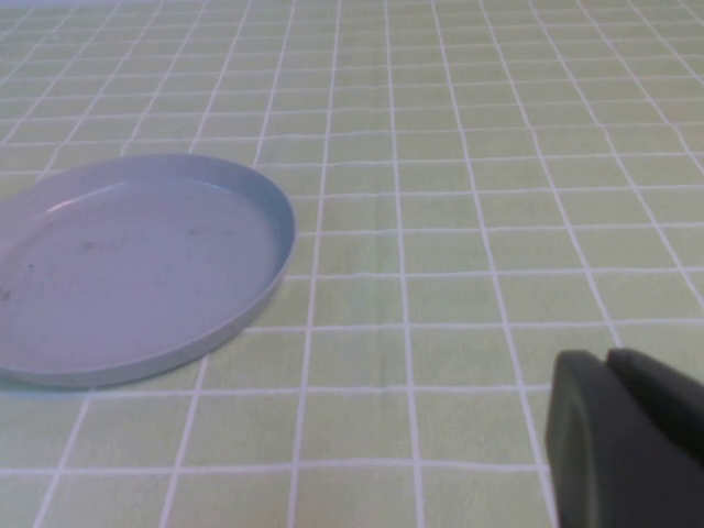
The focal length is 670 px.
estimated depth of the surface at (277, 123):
50 cm.
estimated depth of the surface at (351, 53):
60 cm.
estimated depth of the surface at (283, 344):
33 cm.
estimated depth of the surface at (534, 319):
33 cm.
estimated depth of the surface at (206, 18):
68 cm.
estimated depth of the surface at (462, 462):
27 cm.
